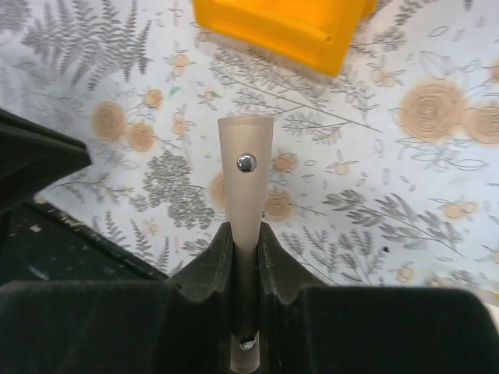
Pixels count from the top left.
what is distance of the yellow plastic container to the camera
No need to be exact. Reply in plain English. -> Around 20 centimetres.
